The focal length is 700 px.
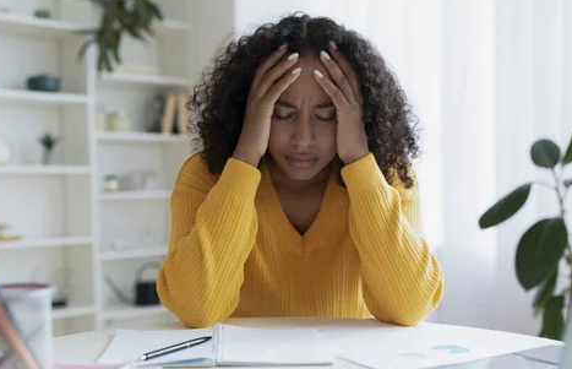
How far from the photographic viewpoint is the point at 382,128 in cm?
155

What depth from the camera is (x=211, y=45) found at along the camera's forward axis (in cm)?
348

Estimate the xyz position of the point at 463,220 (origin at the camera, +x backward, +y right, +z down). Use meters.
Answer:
(-2.73, 0.69, 0.14)

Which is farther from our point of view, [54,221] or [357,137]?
[54,221]

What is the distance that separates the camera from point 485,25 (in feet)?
8.76

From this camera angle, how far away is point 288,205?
5.26 ft

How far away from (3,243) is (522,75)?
2.18 m

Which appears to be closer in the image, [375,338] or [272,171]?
[375,338]

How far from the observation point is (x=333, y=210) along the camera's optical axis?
1558 mm

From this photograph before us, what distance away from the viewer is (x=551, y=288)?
206 cm

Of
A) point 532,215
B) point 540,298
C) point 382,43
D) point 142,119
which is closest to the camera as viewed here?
point 540,298

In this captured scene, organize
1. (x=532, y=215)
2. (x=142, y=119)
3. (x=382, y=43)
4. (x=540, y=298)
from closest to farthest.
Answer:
1. (x=540, y=298)
2. (x=532, y=215)
3. (x=382, y=43)
4. (x=142, y=119)

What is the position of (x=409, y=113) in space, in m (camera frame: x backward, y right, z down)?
(-1.73, 0.30, -0.17)

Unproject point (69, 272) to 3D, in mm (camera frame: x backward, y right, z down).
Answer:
(-3393, -1044, 425)

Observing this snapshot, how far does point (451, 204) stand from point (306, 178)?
1379 mm

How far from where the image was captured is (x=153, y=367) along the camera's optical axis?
93cm

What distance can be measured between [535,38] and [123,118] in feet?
6.27

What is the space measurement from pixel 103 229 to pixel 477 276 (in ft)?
6.06

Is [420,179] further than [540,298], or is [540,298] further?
[420,179]

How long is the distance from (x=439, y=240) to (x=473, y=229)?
21cm

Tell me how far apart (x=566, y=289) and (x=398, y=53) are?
136 centimetres

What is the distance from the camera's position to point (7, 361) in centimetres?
67

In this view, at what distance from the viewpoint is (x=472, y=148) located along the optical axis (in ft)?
8.81
